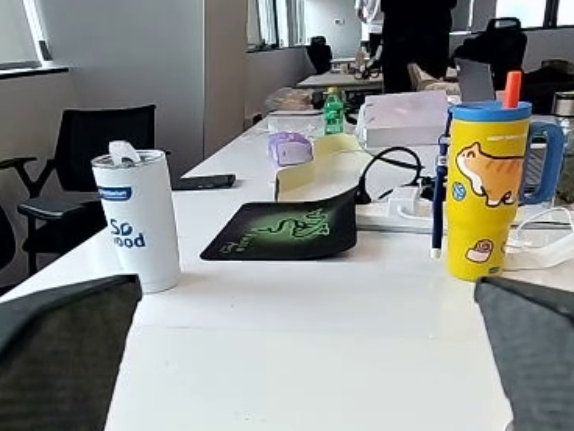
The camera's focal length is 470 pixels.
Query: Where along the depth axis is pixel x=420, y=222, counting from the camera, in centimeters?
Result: 74.5 centimeters from the camera.
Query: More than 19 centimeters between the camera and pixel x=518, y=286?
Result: No.
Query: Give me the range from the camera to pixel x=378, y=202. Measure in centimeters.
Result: About 81.7 centimeters from the camera.
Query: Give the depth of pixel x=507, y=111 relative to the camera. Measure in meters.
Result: Depth: 0.516 meters.
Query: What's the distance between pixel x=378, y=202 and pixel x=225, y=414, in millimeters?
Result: Just about 514 millimeters.
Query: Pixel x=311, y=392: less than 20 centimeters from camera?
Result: No.
